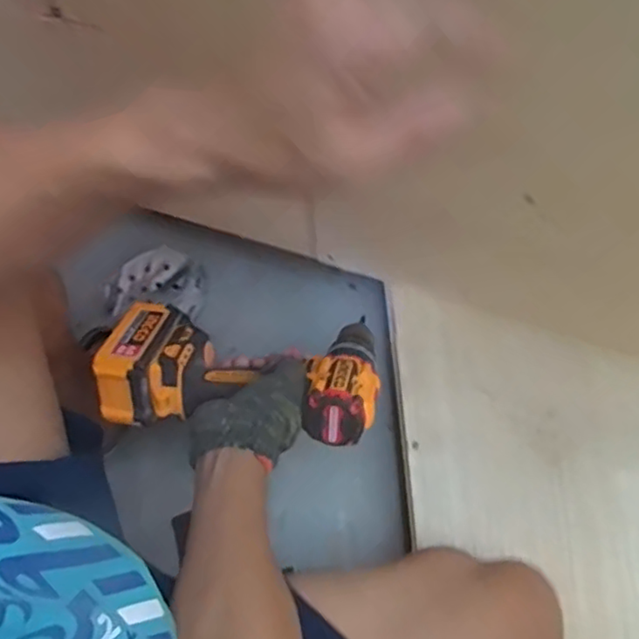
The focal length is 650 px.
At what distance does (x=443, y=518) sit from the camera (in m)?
0.67

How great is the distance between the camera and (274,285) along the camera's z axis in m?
0.85

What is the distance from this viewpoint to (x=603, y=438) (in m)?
0.68

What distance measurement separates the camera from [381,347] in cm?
80.4

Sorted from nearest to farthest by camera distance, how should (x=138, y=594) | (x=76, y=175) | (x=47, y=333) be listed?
(x=76, y=175), (x=138, y=594), (x=47, y=333)

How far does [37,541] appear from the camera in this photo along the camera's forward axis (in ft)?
1.06

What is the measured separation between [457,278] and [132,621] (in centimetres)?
47.7

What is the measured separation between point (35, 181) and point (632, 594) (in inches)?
26.13

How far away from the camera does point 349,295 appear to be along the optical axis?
32.44 inches

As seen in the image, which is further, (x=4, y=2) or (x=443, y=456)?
(x=443, y=456)

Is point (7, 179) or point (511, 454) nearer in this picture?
point (7, 179)

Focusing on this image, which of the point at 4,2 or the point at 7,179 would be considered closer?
the point at 7,179

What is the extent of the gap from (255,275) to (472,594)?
0.47m

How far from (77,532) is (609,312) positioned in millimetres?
524

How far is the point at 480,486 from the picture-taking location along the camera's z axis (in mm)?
684

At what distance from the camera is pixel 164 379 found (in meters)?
0.59

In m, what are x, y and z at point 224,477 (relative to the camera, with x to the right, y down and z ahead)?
(-0.076, 0.127, 0.518)

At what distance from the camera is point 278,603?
0.44 m

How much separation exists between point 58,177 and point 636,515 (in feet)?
2.11

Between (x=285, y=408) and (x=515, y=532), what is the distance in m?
0.29

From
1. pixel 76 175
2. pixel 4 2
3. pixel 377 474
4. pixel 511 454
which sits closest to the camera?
pixel 76 175

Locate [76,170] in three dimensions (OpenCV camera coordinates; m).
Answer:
(-0.109, -0.067, 0.289)

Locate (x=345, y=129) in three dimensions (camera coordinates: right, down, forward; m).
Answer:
(0.011, -0.078, 0.265)
